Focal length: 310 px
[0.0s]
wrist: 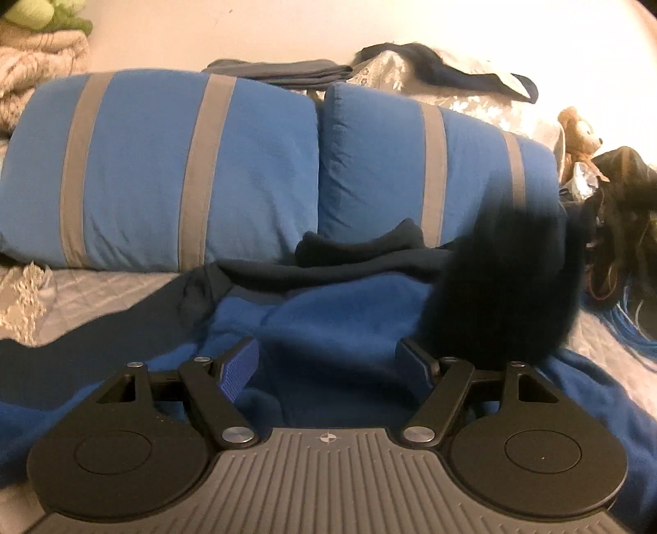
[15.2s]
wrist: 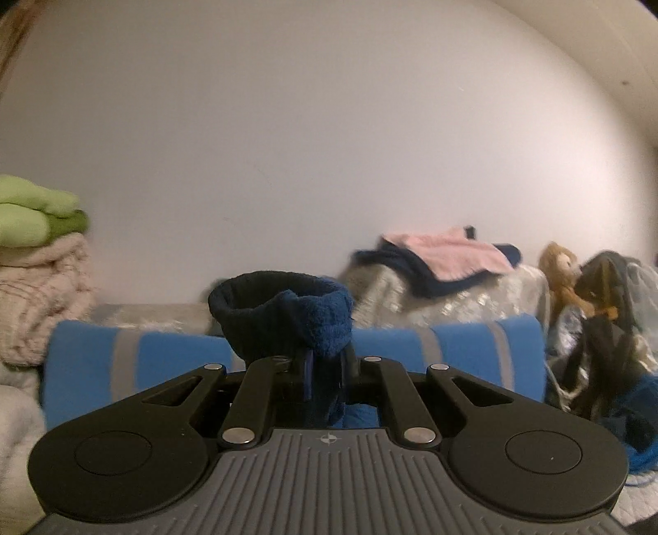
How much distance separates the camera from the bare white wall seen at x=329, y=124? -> 800 mm
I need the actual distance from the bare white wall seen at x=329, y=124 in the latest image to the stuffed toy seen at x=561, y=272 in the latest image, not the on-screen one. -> 940 mm
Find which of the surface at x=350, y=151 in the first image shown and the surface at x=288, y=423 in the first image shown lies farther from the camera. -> The surface at x=350, y=151 in the first image shown
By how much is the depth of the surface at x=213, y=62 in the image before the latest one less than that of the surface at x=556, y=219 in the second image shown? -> 383 mm
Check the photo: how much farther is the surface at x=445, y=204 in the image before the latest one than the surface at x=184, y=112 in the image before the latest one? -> 135 mm
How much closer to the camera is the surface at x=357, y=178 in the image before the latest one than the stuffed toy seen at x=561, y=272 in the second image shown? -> 412 mm
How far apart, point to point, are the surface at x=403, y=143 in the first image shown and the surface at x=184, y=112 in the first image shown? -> 348 mm
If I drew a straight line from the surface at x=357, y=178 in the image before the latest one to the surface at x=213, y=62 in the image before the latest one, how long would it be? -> 500 mm
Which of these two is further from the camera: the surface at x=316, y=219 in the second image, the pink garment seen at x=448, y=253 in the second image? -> The surface at x=316, y=219 in the second image
